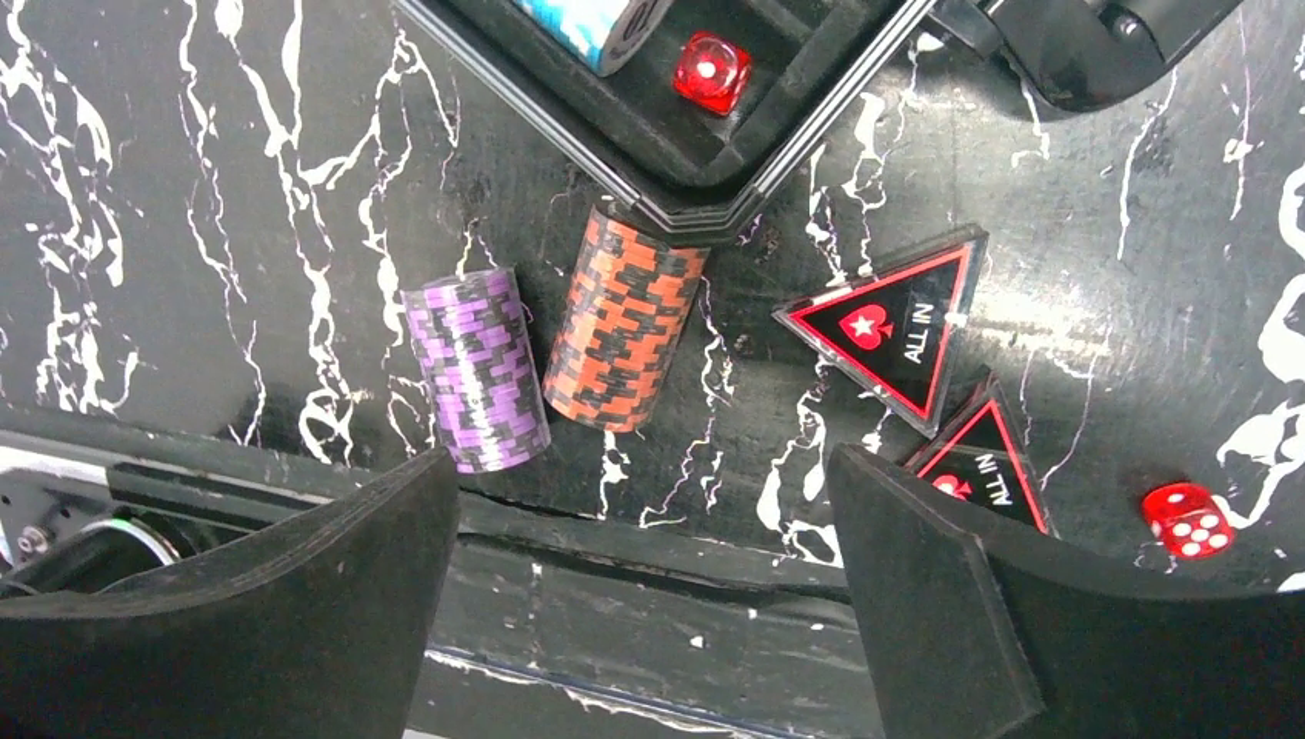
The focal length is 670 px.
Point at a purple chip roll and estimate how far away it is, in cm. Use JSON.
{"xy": [463, 311], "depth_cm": 22.0}
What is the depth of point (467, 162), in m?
0.242
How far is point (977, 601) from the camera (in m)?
0.082
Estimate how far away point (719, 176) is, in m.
0.184
